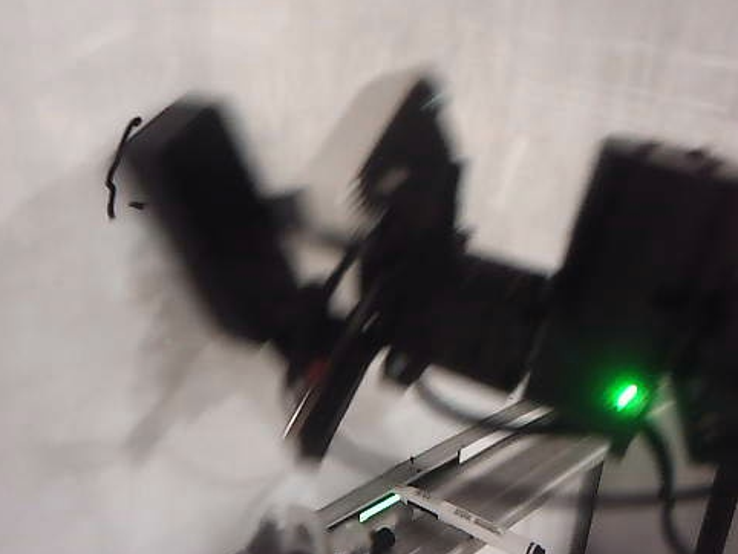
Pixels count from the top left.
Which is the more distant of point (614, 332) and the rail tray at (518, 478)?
Checking point (614, 332) against the rail tray at (518, 478), the farther from the camera turns out to be the rail tray at (518, 478).
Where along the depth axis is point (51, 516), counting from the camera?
In this image, the depth of point (51, 516) is roughly 0.357 m.
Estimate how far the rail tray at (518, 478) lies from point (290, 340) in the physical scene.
The Euclidean distance from point (290, 340) to the rail tray at (518, 478) measures 0.391 m.
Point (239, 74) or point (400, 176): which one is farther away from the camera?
Depth comparison of point (239, 74) and point (400, 176): the farther is point (239, 74).
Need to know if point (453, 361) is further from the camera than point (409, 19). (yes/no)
No.
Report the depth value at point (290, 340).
The distance between the lens and point (290, 340) is 0.289 m.
